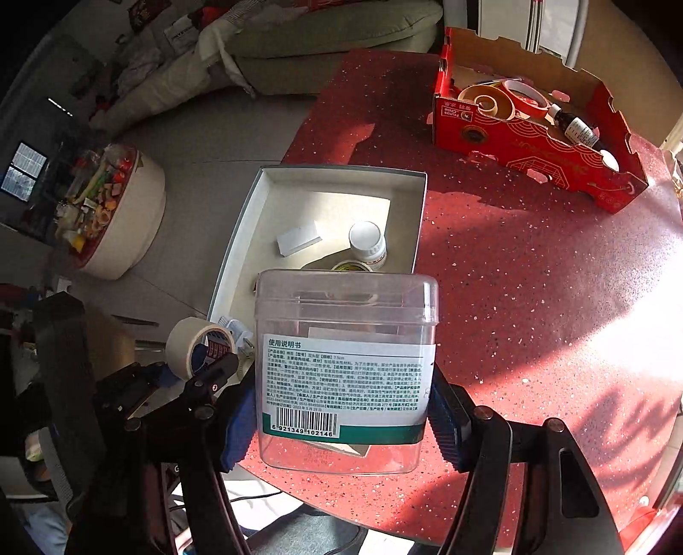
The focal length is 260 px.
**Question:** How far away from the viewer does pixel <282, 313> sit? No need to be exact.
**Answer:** 91 millimeters.

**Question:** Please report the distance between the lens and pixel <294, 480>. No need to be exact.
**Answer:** 245 millimeters.

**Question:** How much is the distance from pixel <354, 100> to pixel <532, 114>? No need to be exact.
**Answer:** 281 millimeters.

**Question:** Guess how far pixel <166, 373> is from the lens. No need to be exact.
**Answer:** 164 millimeters.

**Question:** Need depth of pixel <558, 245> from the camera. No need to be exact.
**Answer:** 227 millimeters.

